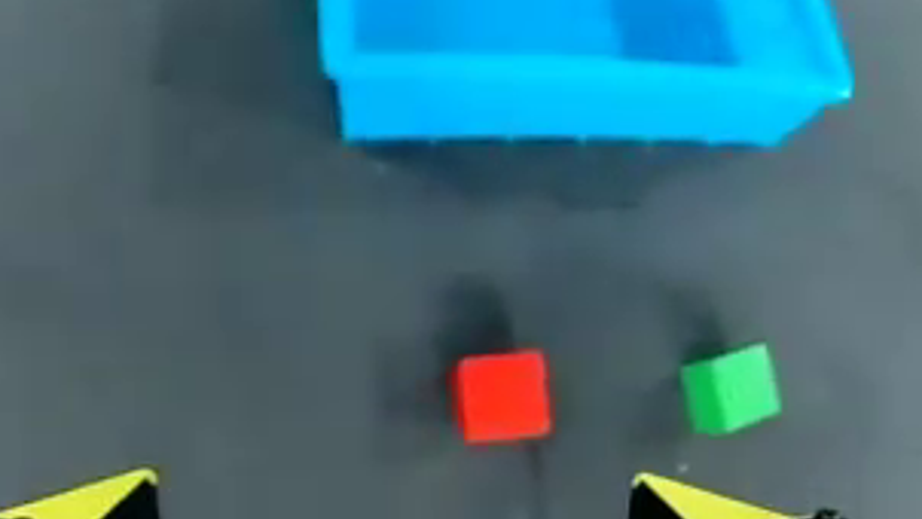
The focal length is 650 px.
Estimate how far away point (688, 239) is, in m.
0.28
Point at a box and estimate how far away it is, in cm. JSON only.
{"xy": [566, 68], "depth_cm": 21.9}
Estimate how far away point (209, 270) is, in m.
0.26
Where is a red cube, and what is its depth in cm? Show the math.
Location: (505, 392)
Edges: (454, 403), (548, 392)
Span in the image = sqrt((548 - 454)**2 + (403 - 392)**2) = 95 px
Actual span ~ 3.5 cm
Distance = focal length * actual span / span in the image = 650 * 3.5 / 95 = 23.9 cm
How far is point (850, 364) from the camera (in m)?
0.27
